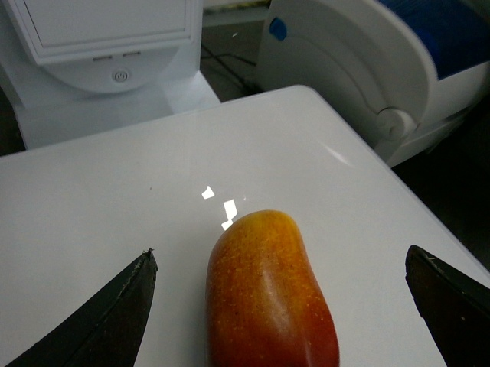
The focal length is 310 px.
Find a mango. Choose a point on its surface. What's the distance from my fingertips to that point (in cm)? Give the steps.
Where the fingertips would meet: at (279, 259), depth ≈ 10.0 cm
Mango: at (269, 317), depth ≈ 13.1 cm
Ahead = object depth - fingertip depth = 13.1 - 10.0 = 3.1 cm
Right of the fingertips ≈ -0.2 cm
Down from the fingertips ≈ 3.2 cm
Straight-line distance = √(ahead² + right² + down²) = √(3.1² + (-0.2)² + 3.2²) = 4.5 cm
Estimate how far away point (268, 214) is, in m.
0.174
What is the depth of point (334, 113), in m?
0.289
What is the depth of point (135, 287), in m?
0.085
